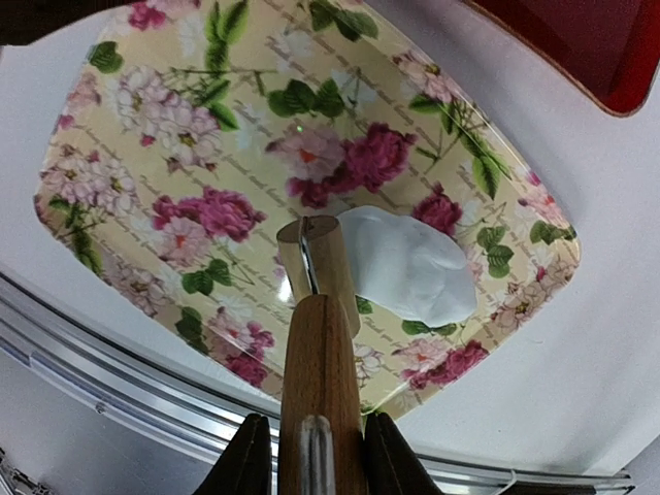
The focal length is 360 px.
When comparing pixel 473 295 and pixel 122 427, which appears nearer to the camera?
pixel 473 295

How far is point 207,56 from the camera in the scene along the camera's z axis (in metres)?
0.15

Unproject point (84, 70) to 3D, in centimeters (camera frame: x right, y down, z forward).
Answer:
(-14.1, -10.5, 15.9)

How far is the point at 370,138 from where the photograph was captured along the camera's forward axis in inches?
6.70

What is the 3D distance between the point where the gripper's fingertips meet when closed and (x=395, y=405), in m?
0.17

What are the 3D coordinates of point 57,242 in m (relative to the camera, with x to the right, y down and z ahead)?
(-0.192, -0.004, 0.209)

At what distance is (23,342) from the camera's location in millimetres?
241

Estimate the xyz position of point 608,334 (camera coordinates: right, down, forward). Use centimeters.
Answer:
(23.4, 7.1, 21.9)

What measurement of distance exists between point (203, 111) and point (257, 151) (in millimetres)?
36

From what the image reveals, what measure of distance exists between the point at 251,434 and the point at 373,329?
149mm

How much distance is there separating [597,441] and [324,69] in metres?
0.46

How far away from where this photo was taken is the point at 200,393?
25.0cm

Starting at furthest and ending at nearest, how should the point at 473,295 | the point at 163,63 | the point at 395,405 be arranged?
1. the point at 395,405
2. the point at 473,295
3. the point at 163,63

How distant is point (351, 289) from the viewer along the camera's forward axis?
6.07 inches

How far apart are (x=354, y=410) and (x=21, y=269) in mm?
293

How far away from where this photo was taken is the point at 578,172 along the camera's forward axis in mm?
172

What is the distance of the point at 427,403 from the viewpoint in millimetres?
249

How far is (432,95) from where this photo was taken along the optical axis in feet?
0.52

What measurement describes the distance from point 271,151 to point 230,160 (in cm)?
2.3

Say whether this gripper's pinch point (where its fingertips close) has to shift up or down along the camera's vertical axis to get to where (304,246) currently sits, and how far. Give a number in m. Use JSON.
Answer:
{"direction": "up", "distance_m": 0.052}

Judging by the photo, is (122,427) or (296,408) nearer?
(296,408)

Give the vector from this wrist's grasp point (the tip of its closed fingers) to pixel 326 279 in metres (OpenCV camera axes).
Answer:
(-0.001, -0.038, 0.053)

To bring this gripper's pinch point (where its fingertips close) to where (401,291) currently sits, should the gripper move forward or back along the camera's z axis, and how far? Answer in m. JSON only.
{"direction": "forward", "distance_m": 0.081}

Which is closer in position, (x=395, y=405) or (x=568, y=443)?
(x=395, y=405)

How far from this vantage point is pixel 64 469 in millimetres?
344

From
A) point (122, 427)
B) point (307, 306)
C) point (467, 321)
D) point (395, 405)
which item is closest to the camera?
point (307, 306)

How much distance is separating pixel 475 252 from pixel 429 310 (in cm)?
4.6
